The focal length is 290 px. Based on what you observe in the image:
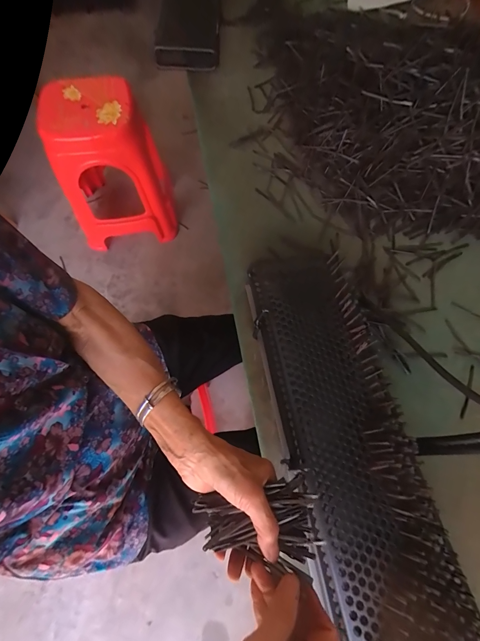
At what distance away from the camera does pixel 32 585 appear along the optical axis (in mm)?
873

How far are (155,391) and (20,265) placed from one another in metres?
0.180

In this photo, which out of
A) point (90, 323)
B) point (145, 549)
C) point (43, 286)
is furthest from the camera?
point (145, 549)

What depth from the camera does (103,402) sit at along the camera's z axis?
0.377 metres

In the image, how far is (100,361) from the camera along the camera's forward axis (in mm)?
339

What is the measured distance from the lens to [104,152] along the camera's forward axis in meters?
0.959

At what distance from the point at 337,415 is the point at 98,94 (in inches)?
47.80

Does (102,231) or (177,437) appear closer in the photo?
(177,437)

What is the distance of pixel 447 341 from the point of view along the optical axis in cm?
52.0

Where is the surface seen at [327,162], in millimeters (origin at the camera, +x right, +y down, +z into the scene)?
(196, -354, 651)

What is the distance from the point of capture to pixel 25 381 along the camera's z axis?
0.262 m

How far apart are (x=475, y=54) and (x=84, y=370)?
2.822 ft

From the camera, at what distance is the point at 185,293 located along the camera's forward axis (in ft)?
4.047

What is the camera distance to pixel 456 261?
0.578m

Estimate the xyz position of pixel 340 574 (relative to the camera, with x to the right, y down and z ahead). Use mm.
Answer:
(105, 266, 305)

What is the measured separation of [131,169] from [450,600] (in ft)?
4.056

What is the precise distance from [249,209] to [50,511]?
59.9 centimetres

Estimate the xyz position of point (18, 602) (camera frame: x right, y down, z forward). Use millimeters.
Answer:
(-658, 836, 863)

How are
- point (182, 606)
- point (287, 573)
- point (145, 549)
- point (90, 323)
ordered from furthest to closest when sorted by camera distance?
point (182, 606) > point (145, 549) > point (90, 323) > point (287, 573)

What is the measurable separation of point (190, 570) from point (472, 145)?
1.290 metres

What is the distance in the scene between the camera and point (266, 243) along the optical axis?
59.9 cm

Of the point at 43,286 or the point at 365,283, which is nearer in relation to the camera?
the point at 43,286
